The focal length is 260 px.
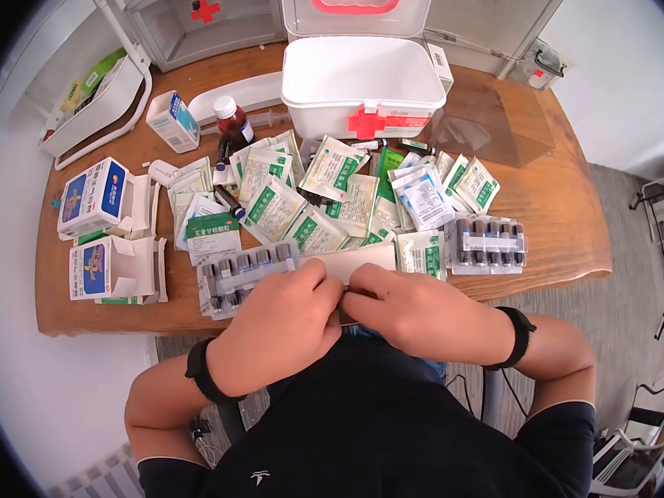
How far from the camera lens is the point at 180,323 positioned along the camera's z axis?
1.059ft

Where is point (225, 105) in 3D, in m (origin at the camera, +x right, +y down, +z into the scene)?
(-0.140, -0.184, 0.271)

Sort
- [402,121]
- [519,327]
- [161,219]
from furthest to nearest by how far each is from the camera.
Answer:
[161,219] → [402,121] → [519,327]

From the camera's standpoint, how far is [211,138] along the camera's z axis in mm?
381

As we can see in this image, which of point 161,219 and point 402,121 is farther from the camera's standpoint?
point 161,219

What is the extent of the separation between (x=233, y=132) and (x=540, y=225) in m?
0.535

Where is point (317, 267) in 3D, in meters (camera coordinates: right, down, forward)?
(-0.013, 0.017, 0.226)

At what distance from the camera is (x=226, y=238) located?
1.103 feet

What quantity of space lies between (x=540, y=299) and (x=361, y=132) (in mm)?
1330

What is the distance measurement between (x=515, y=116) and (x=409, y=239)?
394mm

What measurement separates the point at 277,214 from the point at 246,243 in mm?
64

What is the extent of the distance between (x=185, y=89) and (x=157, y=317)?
451mm

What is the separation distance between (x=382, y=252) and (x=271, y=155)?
0.644ft

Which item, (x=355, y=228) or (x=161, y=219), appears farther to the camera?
(x=161, y=219)

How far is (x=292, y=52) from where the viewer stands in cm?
27.4

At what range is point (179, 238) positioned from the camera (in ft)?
1.063

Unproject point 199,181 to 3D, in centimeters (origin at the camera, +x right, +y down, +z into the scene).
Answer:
(-19.7, -9.9, 33.2)

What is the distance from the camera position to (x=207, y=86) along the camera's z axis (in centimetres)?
40.0

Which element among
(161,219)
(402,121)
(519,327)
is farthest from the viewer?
(161,219)

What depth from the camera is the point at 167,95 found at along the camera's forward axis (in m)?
0.259

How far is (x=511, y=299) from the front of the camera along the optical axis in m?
1.028

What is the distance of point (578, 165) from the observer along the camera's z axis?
0.361 metres
